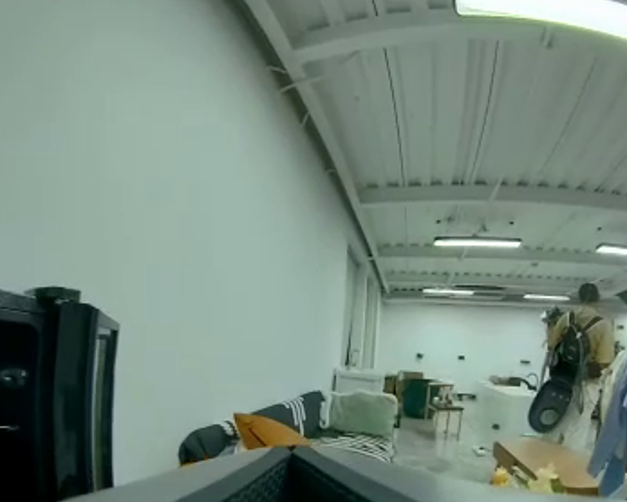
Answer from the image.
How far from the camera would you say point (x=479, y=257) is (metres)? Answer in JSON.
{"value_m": 4.20}
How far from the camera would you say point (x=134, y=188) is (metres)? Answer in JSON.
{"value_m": 0.76}
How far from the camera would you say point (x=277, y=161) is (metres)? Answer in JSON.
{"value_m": 1.72}
